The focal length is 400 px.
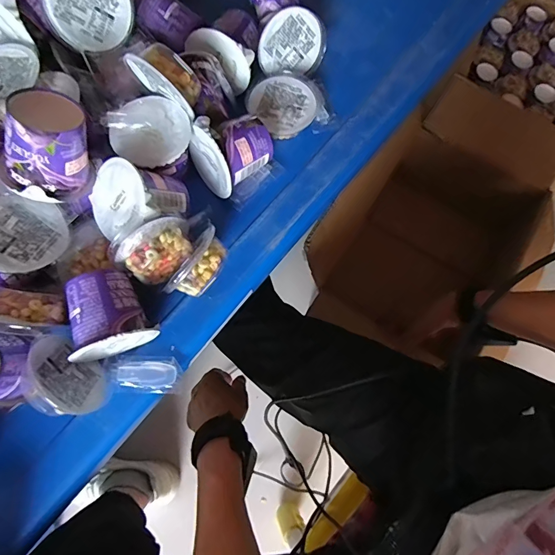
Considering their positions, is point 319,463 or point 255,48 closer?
point 255,48

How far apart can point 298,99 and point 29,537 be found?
46.1 centimetres

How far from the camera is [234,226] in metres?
0.390

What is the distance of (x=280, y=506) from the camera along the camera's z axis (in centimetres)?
74.4

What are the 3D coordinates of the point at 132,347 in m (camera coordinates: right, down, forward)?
(-0.126, 0.061, 0.350)

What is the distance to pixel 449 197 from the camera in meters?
0.844

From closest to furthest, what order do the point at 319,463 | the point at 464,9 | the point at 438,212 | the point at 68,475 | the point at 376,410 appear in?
the point at 68,475 → the point at 376,410 → the point at 464,9 → the point at 319,463 → the point at 438,212

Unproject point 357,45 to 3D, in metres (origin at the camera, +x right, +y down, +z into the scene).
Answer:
(0.093, -0.271, 0.467)

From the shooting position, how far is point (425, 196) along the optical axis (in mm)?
865

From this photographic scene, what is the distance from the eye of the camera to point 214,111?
371 millimetres

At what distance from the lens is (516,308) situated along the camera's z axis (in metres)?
0.457

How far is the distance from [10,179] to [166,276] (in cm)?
13.6

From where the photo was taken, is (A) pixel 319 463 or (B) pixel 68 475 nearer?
(B) pixel 68 475

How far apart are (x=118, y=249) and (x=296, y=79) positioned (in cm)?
25.1

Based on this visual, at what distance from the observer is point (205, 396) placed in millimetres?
476

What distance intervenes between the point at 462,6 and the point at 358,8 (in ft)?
0.449

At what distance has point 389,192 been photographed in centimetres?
89.0

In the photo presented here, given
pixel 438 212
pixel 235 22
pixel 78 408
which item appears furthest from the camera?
pixel 438 212

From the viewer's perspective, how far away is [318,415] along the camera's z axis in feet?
1.527

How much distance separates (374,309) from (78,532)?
0.755 m

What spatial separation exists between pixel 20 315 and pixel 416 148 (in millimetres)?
763

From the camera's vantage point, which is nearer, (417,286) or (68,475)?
(68,475)

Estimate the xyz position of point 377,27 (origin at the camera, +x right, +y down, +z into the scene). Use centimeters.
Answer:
(11.9, -29.8, 47.7)
